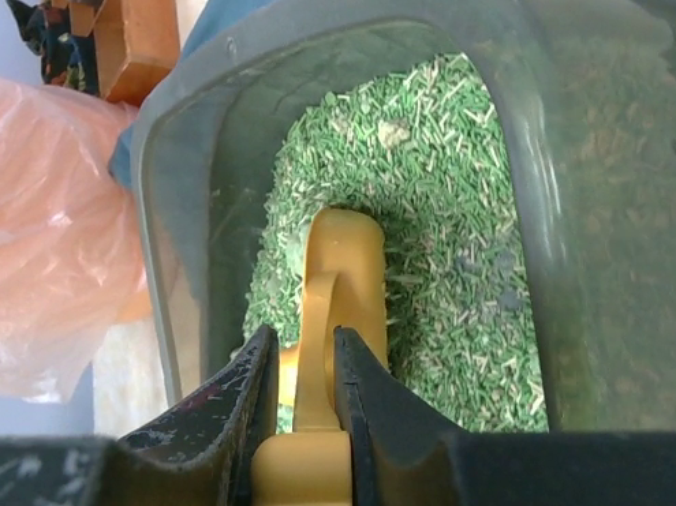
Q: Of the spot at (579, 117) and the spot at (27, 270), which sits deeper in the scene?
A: The spot at (27, 270).
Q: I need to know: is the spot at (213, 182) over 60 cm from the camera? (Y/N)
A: N.
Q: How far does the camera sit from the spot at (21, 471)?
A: ~3.2 cm.
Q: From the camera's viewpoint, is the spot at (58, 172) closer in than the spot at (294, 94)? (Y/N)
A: N.
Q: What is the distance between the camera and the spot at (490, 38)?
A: ~9.7 cm.
